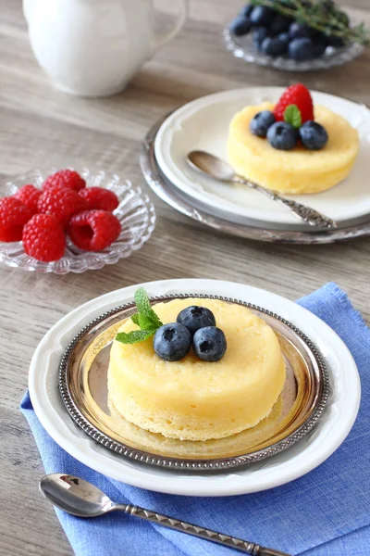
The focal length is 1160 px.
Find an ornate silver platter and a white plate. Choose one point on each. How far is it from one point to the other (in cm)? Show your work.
Ornate silver platter: pixel (178, 451), depth ≈ 52.1 cm
White plate: pixel (195, 482), depth ≈ 49.6 cm
Gap across the image ≈ 1.2 cm
Depth gap = 52.1 − 49.6 = 2.5 cm
Total distance = √(gap across the image² + depth gap²) = √(1.2² + 2.5²) = 2.8 cm
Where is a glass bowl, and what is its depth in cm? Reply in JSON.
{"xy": [287, 63], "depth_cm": 93.2}
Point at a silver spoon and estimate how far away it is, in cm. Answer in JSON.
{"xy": [229, 176], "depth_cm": 75.2}
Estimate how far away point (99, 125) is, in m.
0.845
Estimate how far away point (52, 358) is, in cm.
55.8
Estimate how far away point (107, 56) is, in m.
0.845
